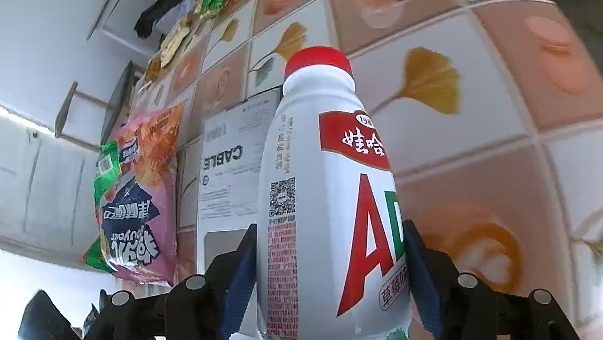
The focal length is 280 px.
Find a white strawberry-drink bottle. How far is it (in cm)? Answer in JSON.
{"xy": [332, 224], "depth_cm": 8.8}
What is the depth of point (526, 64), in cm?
11.6
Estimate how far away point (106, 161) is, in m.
0.321
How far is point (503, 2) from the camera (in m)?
0.131
